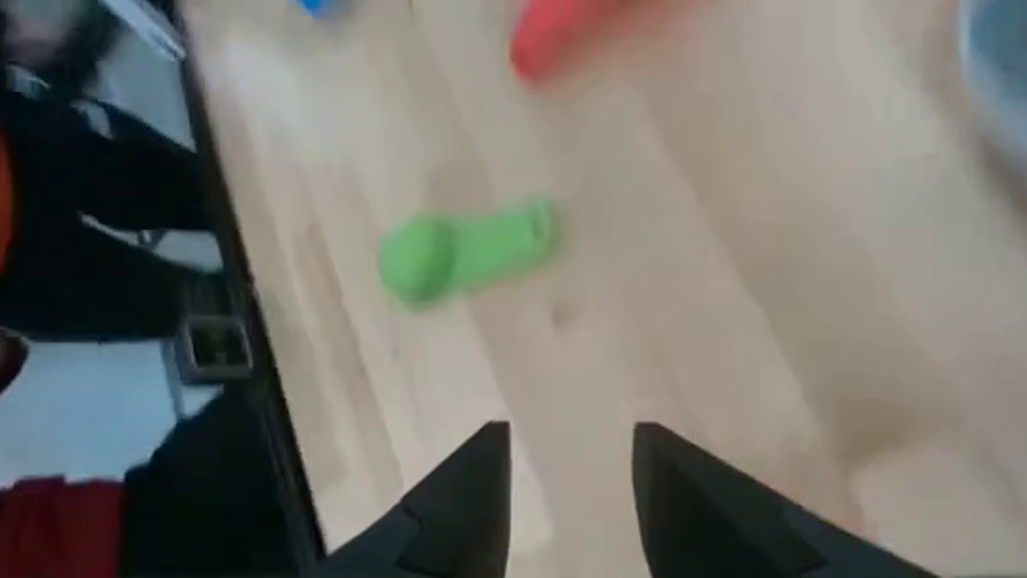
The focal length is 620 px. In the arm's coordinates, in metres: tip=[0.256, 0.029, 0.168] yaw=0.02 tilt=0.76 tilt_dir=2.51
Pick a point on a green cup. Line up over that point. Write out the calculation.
Green cup: at (459, 251)
Going straight down, the gripper lands at: (818, 412)
Offset right in the image ~ -0.190 m
Offset up in the image ~ 0.089 m
Image right, in the arm's axes = (cos(yaw), sin(yaw)) = (cos(0.02), sin(0.02)) = (1.000, 0.020)
Image up, in the arm's axes = (-sin(yaw), cos(yaw)) = (-0.020, 1.000)
Move = offset right * image right + offset up * image up = -0.190 * (1.000, 0.020) + 0.089 * (-0.020, 1.000) = (-0.192, 0.085) m
Target = tip + move = (0.256, 0.029) + (-0.192, 0.085) = (0.064, 0.114) m
Length of the move = sqrt((-0.192)**2 + 0.085**2) = 0.210 m
Lined up already (within 0.02 m)? 0.210 >= 0.02, so no
